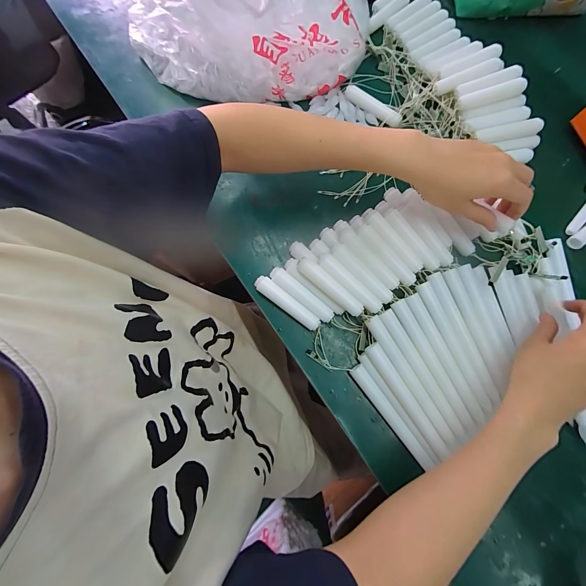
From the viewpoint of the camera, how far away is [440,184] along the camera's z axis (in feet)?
0.875

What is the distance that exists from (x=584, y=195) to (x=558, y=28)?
12.22 inches

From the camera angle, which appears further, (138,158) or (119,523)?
(138,158)

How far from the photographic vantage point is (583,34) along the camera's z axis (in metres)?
0.435

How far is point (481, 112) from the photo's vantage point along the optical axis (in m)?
0.365

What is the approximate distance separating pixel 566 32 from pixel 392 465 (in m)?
0.712

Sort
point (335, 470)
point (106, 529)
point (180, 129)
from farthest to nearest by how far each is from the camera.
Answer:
point (335, 470) → point (180, 129) → point (106, 529)

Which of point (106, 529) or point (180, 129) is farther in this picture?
point (180, 129)

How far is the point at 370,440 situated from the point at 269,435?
160 mm

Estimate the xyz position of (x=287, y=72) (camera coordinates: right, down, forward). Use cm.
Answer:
(-0.6, -30.9, 38.8)

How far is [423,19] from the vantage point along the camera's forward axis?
43.1 cm

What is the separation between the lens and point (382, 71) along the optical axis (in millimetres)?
424

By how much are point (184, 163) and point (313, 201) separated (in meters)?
0.175

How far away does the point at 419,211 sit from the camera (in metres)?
0.338

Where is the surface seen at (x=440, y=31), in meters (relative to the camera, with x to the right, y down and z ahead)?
(0.230, -0.406, 0.423)

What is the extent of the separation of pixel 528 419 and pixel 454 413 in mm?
69

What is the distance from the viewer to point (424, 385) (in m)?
0.303

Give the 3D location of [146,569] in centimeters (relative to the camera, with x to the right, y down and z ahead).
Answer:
(-8.1, 15.4, 16.4)

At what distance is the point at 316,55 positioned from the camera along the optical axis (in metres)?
0.378

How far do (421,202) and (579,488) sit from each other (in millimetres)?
351

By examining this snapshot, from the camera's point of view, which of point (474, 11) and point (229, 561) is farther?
point (474, 11)

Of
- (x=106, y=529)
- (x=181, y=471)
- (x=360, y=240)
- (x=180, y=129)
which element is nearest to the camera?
(x=106, y=529)

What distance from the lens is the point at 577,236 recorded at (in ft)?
1.147
